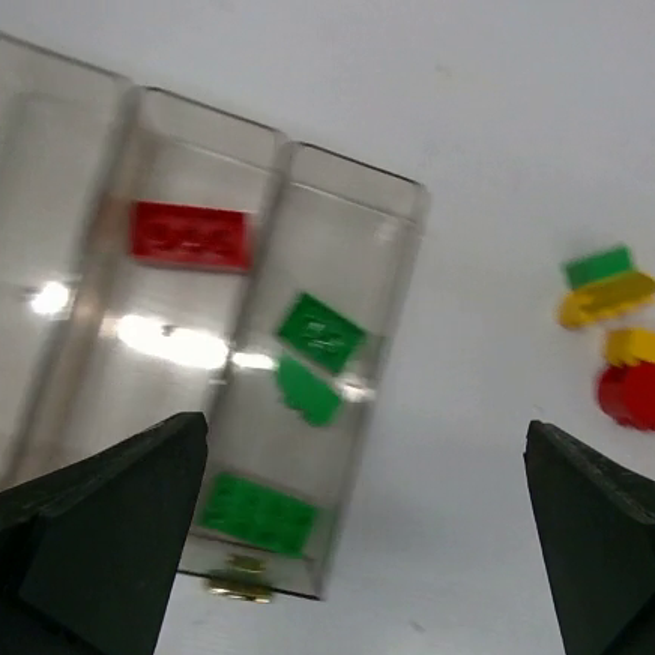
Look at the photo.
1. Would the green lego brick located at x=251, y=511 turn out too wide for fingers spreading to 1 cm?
Yep.
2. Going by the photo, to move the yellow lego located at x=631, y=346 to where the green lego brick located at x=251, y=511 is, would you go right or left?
Left.
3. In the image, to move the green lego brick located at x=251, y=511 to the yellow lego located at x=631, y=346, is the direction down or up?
Up.
